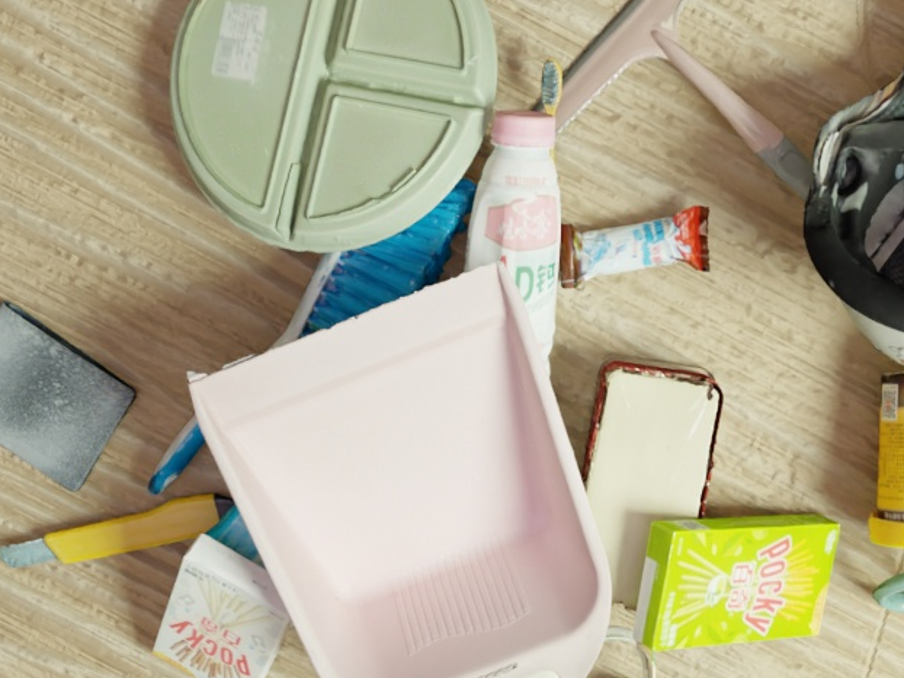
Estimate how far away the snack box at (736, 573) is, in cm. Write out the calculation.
Opposite edges: (638, 588), (830, 578)
Real span across the line of sight ≈ 13.3 cm
Span in pixels = √((830 − 638)² + (588 − 578)²) = 192 px
Focal length ≈ 1330 px
Depth = focal length × real span ÷ span in pixels = 1330 × 13.3 ÷ 192 = 92.1 cm
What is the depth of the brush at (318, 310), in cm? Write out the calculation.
Opposite edges: (165, 453), (467, 218)
Real span across the line of sight ≈ 27.1 cm
Span in pixels = √((467 − 165)² + (453 − 218)²) = 383 px
Depth = focal length × real span ÷ span in pixels = 1330 × 27.1 ÷ 383 = 94.1 cm
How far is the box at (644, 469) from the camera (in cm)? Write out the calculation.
Opposite edges: (664, 362), (625, 607)
Real span across the line of sight ≈ 17.2 cm
Span in pixels = √((664 − 625)² + (607 − 362)²) = 248 px
Depth = focal length × real span ÷ span in pixels = 1330 × 17.2 ÷ 248 = 92.2 cm
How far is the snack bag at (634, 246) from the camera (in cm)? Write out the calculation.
Opposite edges: (559, 257), (708, 238)
Real span across the line of sight ≈ 10.2 cm
Span in pixels = √((708 − 559)² + (257 − 238)²) = 150 px
Depth = focal length × real span ÷ span in pixels = 1330 × 10.2 ÷ 150 = 90.4 cm
